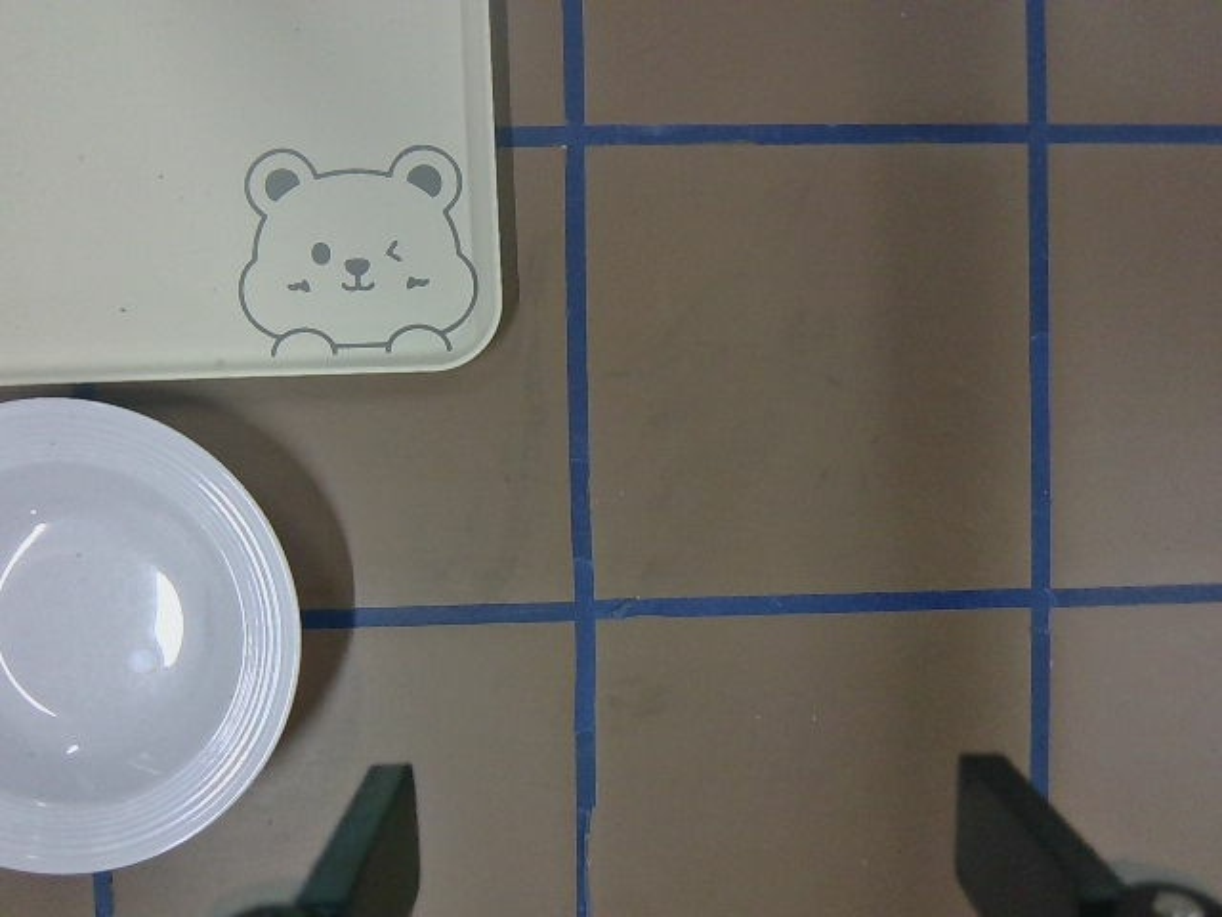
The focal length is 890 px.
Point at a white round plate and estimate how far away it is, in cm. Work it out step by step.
Pixel: (149, 625)
Edge pixels: (149, 419), (149, 856)
Size in pixels = 856 - 419 = 437 px
True size ≈ 20.9 cm
Depth = focal length · true size / size in pixels = 890 · 20.9 / 437 = 42.6 cm
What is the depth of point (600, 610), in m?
0.455
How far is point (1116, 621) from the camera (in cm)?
46.7
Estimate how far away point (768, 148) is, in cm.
44.8
